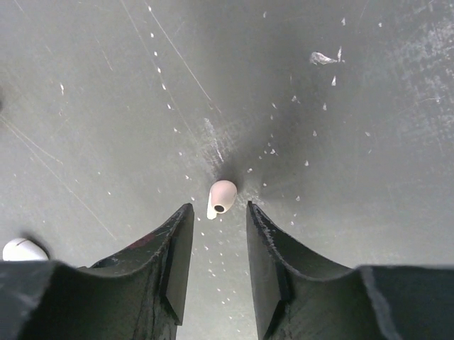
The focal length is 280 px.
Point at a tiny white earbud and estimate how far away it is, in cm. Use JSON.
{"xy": [223, 194], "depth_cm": 15.4}
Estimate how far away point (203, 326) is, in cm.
23.4
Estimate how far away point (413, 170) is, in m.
0.122
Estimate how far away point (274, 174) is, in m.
0.148
